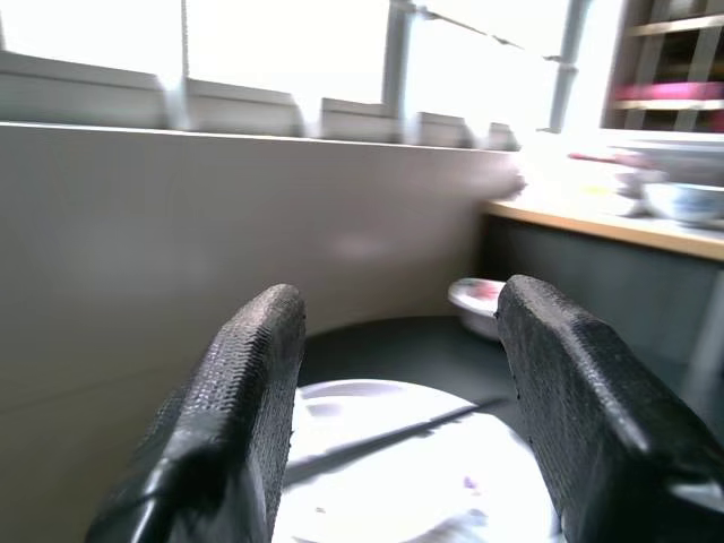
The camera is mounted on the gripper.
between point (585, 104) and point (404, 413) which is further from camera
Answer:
point (585, 104)
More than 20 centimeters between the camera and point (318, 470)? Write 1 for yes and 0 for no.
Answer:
1
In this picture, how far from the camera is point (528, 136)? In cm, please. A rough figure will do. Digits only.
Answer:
95
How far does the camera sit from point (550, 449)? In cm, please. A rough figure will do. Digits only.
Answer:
7
